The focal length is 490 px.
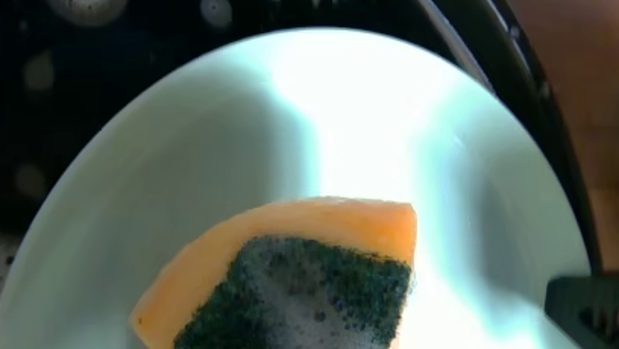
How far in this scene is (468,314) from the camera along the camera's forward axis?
0.178 metres

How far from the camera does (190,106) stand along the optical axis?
0.131m

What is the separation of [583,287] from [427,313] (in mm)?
54

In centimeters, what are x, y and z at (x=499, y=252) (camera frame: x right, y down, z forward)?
(7.0, 2.9, 18.2)

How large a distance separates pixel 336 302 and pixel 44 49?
0.092m

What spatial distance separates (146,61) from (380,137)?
0.249 feet

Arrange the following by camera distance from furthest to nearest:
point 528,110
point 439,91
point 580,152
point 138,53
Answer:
1. point 580,152
2. point 528,110
3. point 439,91
4. point 138,53

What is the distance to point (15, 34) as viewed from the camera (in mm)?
114

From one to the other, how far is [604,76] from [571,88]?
3.9 cm

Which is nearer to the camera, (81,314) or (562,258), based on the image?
(81,314)

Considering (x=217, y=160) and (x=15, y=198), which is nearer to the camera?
(x=15, y=198)

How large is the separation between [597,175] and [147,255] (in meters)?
0.235

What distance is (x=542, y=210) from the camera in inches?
7.06

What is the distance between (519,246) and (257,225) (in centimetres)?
13.3

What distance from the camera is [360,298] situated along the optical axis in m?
0.082

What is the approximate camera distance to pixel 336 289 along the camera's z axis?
82 mm

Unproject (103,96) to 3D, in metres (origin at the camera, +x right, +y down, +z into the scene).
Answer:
(-0.052, -0.019, 0.124)

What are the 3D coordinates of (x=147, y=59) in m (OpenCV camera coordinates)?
(-0.043, -0.030, 0.131)

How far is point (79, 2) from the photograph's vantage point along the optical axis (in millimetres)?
124

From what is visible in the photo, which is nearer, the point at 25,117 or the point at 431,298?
the point at 25,117

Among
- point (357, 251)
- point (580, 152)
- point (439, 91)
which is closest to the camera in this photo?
point (357, 251)

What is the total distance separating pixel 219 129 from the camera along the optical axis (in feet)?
0.451

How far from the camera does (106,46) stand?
0.126 metres
